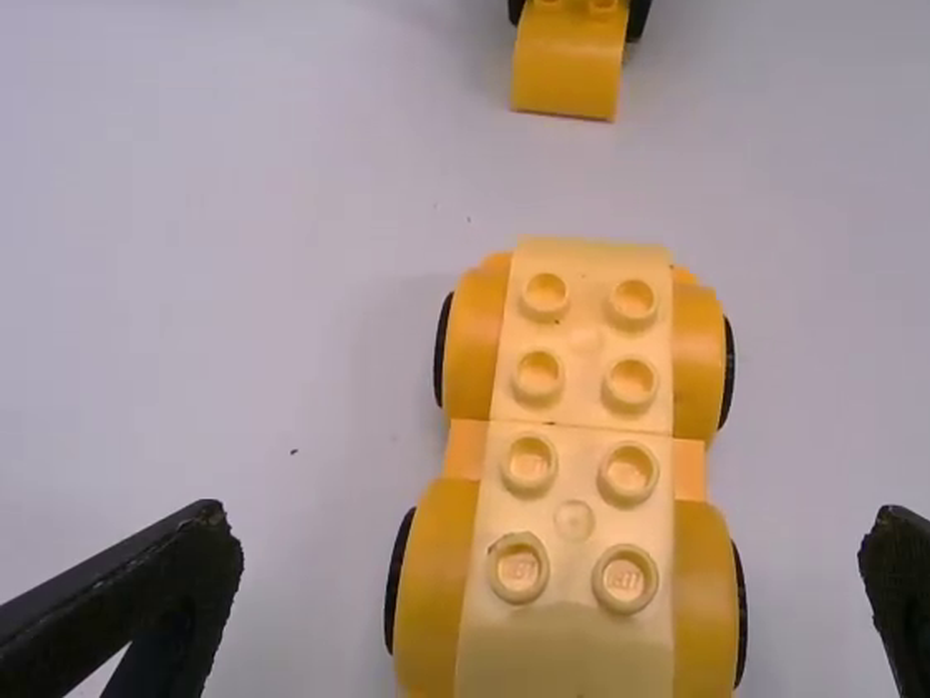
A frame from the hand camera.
The distance between the lens and the yellow car at (572, 476) is 0.106 m.
In the wrist camera image, the vertical offset of the yellow car at (572, 476) from the gripper's pointing line is 0.001 m up.
